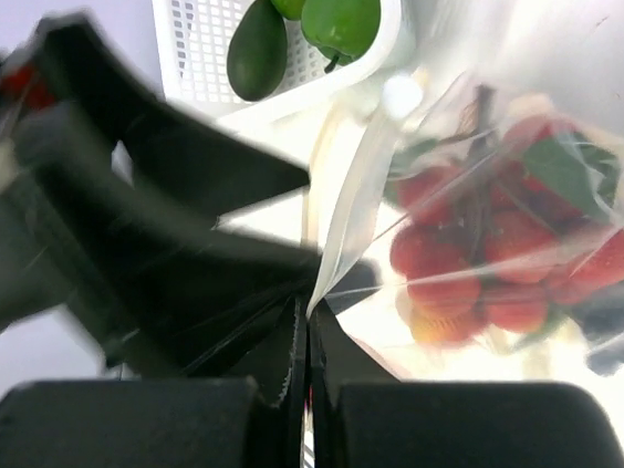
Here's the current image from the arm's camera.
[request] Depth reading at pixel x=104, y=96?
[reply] 170 mm
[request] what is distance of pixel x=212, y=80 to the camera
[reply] 464 mm
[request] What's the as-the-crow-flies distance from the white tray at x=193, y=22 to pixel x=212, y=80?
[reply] 60 mm
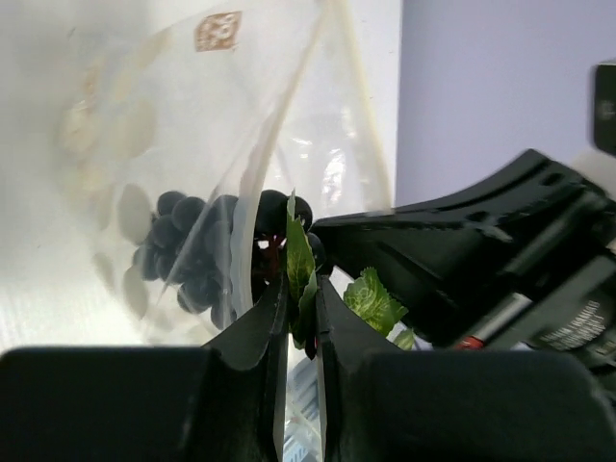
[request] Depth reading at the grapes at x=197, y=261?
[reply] 195 mm
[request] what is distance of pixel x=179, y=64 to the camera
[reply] 323 mm
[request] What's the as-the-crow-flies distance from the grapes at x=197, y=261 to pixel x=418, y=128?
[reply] 745 mm
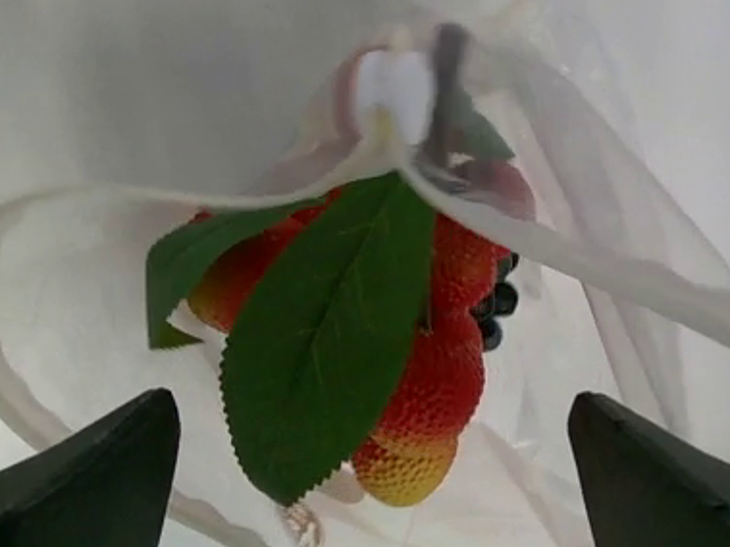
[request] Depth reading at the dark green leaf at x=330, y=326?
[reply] 176 mm
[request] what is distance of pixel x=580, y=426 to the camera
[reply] 148 mm
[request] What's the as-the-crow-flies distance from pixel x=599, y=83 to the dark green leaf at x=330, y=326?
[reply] 264 mm
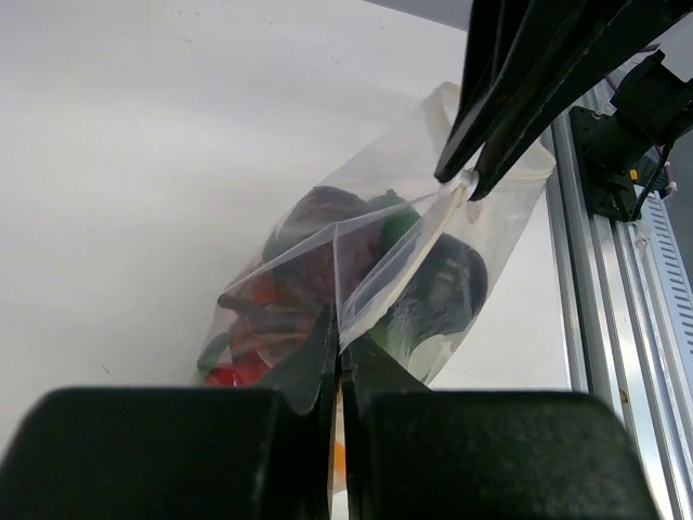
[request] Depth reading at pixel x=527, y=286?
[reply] 440 mm
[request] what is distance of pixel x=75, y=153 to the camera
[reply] 410 mm
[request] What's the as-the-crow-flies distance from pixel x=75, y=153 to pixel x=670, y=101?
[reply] 620 mm
